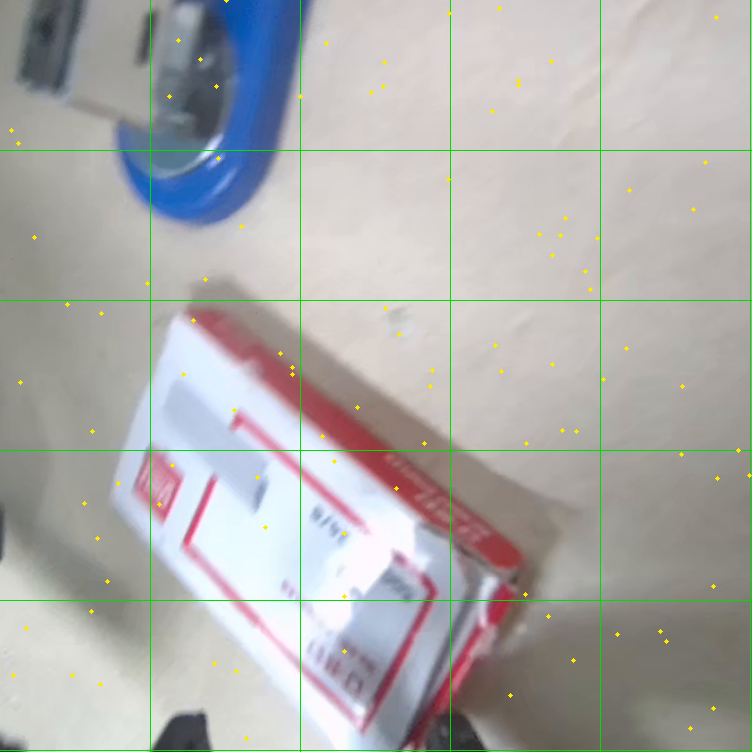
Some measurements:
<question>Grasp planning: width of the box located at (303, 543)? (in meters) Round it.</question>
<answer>0.04</answer>
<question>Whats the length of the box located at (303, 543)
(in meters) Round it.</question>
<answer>0.07</answer>
